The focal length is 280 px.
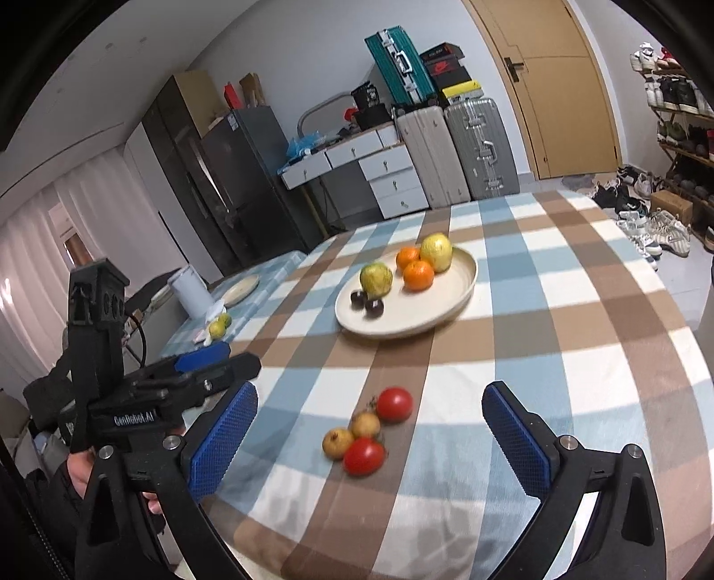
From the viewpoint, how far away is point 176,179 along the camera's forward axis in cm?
214.8

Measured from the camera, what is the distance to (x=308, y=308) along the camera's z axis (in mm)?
465

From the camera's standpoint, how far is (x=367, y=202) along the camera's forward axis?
7.616ft

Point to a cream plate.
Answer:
[446,307]

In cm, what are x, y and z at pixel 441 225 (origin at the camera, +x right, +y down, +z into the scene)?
(14.6, -17.0, 52.6)

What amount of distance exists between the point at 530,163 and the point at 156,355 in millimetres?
2804

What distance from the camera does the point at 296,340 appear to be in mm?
398

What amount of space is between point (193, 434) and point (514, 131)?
2394mm

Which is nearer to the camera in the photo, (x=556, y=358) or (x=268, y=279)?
(x=556, y=358)

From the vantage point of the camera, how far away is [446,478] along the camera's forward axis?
16.6cm

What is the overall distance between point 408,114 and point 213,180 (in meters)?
1.846

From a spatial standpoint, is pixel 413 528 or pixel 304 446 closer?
pixel 413 528

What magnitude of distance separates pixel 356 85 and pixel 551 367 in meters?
2.360

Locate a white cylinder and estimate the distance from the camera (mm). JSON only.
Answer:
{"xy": [190, 292], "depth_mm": 1008}

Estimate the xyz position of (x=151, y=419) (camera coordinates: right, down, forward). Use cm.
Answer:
(-12.0, 6.0, 10.5)

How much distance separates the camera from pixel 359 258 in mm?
556

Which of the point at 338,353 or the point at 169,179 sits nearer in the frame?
the point at 338,353

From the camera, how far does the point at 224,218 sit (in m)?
2.331

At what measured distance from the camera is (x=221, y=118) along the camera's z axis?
5.291ft
